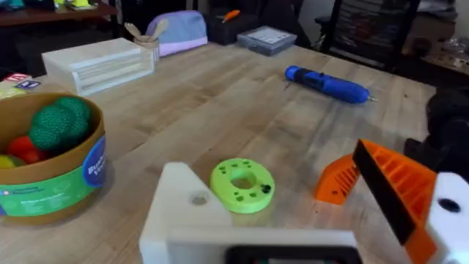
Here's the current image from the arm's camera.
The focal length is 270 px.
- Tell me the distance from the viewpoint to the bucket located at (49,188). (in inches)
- about 10.5 in
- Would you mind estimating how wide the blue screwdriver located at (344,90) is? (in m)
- about 0.044 m
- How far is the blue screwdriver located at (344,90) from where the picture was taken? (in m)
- about 0.633 m
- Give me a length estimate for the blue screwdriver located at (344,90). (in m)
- about 0.239 m
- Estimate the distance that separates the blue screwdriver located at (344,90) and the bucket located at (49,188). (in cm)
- about 60.0 cm
